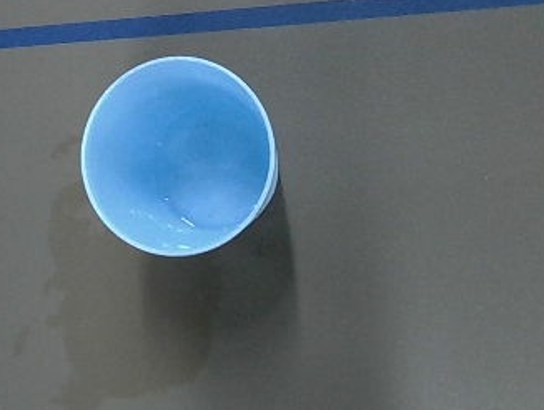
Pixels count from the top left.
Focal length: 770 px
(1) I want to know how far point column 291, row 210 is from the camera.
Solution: 367 millimeters
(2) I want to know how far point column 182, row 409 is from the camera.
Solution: 375 millimeters
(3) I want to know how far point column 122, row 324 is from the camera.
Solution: 379 millimeters
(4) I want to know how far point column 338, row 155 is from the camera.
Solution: 364 millimeters
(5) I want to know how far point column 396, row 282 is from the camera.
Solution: 361 millimeters
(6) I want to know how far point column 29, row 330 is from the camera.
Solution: 386 millimeters
